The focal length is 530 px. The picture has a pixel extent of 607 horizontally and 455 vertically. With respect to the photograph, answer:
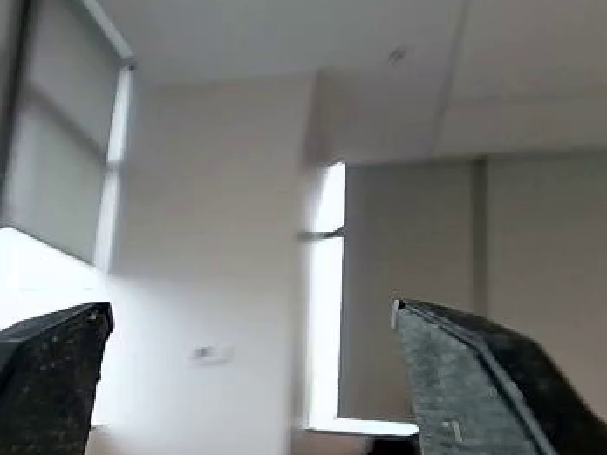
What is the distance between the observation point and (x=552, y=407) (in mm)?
65

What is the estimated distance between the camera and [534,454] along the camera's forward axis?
60mm

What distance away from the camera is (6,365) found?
0.062 m

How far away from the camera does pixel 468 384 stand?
0.243 feet

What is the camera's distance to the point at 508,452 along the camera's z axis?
2.53 inches

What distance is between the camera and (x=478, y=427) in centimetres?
7.1
